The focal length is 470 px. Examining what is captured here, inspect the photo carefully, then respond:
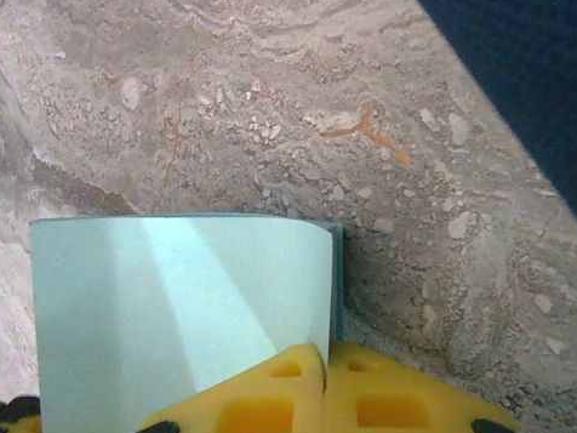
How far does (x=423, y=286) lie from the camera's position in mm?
89

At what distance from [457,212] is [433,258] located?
0.01 meters

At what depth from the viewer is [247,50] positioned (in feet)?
0.37

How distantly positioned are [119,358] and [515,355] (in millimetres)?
100

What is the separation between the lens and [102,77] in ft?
0.54

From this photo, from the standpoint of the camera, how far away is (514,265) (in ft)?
0.25

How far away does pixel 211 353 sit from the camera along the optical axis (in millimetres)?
117

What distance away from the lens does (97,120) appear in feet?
0.55

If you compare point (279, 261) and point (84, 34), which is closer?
point (279, 261)

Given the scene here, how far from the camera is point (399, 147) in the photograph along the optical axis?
8.9 cm

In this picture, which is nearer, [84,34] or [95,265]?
[95,265]

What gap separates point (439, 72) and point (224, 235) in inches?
2.40

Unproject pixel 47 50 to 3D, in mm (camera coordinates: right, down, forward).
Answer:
(-96, -67, 191)

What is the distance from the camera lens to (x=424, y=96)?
0.274 ft

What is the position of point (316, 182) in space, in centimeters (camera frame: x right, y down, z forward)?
(0.6, -0.7, 10.4)

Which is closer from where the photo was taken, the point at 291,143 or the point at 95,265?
the point at 291,143

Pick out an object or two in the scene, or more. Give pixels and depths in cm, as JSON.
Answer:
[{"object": "slab", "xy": [172, 311], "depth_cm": 12.2}]

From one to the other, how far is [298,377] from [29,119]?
18.8 cm
